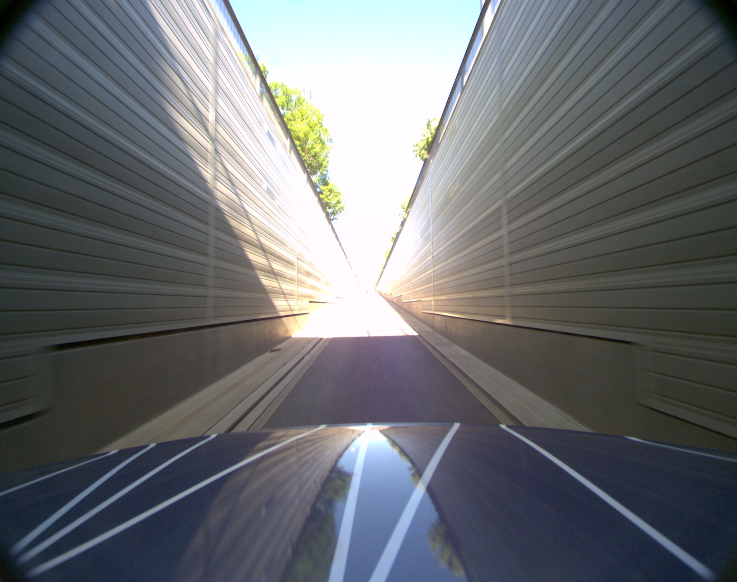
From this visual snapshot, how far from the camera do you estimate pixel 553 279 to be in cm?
312

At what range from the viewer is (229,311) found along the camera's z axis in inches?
192

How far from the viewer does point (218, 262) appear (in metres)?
4.52

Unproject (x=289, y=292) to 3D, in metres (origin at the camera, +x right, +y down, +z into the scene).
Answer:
(-2.61, -0.05, 8.43)

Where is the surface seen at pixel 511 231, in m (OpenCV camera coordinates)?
(2.18, -0.96, 3.98)

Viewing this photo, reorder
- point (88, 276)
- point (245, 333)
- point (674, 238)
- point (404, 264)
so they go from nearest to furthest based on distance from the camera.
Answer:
point (674, 238)
point (88, 276)
point (245, 333)
point (404, 264)

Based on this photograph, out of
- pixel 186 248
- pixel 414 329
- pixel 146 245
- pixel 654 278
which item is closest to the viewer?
pixel 654 278

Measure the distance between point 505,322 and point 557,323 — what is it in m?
1.21

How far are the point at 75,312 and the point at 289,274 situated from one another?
20.4 feet

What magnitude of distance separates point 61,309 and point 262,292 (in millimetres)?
4080

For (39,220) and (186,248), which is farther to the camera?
(186,248)

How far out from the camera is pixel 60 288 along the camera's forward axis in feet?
7.35

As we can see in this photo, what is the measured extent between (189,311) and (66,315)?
156 cm

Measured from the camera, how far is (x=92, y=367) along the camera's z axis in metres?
2.49

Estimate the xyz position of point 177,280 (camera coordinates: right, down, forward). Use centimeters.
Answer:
(-266, -18, 358)

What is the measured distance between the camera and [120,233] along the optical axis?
9.07ft

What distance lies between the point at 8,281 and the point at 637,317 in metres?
4.89

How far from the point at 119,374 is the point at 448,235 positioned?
7045mm

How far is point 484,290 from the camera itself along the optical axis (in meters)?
5.02

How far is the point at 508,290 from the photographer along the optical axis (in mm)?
4139

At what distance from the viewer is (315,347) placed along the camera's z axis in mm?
7742
